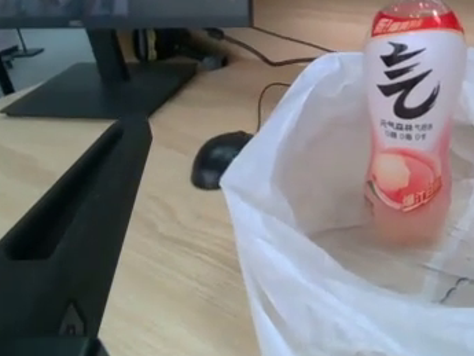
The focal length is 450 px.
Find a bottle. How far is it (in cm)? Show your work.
Position in the image: (415, 46)
Endpoints: (367, 95), (458, 95)
Apparent size = 458 − 367 = 91 px
Physical size ≈ 5.7 cm
Distance from the camera = focal length × physical size / apparent size = 450 × 5.7 / 91 = 28.2 cm
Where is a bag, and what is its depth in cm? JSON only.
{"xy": [433, 329], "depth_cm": 24.3}
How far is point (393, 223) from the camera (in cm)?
33.5
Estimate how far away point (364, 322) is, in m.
0.23
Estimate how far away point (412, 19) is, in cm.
26.9
